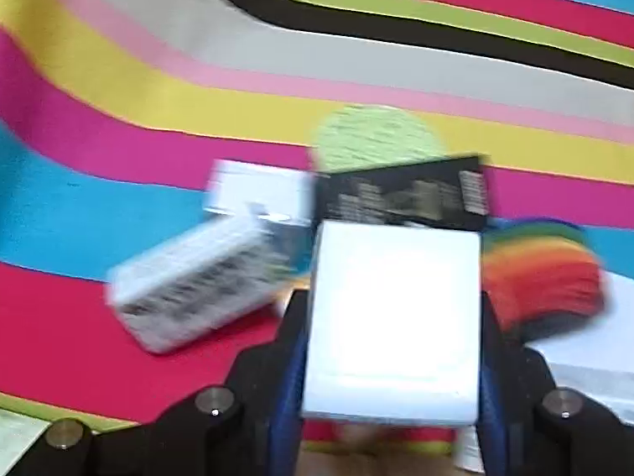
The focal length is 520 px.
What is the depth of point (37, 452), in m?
0.056
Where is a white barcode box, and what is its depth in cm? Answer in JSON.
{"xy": [192, 293], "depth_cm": 18.7}
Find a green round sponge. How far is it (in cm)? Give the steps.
Position in the image: (376, 142)
Edge pixels: (312, 143), (429, 128)
Span in the image = √((429 - 312)² + (143 - 128)²) = 118 px
Real span ≈ 7.2 cm
Depth = focal length × real span / span in the image = 520 × 7.2 / 118 = 31.7 cm
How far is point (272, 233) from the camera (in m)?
0.193
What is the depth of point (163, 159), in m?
0.271
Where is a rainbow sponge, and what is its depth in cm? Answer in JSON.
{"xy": [544, 272], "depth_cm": 20.3}
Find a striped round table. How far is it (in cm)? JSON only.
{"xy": [469, 49], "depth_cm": 41.7}
